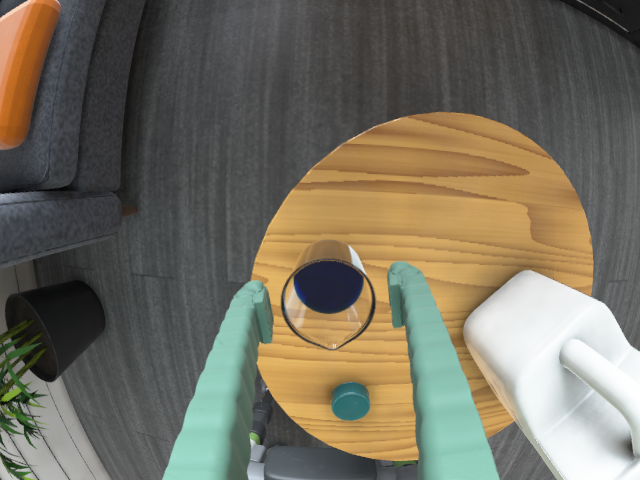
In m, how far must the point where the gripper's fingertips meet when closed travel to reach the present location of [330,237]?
0.088

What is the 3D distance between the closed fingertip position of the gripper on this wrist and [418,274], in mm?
71

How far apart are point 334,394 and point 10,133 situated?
0.675 meters

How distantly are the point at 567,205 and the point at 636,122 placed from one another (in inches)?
47.68

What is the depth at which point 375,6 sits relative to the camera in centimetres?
69.5

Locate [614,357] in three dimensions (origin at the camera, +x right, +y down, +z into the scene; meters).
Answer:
(0.265, 0.106, 0.160)

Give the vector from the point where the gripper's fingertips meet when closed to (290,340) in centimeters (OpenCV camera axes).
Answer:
(-4.0, 6.8, 9.4)

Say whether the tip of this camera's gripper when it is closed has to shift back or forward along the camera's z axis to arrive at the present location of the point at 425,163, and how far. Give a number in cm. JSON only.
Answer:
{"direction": "forward", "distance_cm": 5.9}

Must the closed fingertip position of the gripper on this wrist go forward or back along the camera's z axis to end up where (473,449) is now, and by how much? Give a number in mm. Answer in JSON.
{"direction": "back", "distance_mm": 175}

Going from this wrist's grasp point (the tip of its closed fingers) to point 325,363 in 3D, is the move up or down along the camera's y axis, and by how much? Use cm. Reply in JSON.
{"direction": "down", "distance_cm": 9.8}

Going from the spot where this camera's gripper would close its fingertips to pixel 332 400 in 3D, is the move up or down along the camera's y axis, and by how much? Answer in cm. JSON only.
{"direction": "down", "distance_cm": 14.3}

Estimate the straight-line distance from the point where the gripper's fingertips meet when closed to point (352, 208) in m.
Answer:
0.106

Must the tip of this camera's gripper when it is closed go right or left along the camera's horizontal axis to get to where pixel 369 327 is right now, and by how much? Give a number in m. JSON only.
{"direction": "right", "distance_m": 0.047}

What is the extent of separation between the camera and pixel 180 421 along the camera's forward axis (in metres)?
0.944

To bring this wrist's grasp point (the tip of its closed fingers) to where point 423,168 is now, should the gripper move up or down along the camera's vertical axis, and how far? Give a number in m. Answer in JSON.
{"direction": "up", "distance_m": 0.119}

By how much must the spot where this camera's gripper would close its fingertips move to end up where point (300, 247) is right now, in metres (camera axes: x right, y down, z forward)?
(-0.027, -0.037, 0.077)

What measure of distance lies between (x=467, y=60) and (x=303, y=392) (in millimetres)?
941

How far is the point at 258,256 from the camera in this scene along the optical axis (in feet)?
1.014

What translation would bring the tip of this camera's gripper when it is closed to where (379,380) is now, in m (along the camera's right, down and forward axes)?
(0.065, 0.124, 0.100)

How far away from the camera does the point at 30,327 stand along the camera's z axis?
614 mm
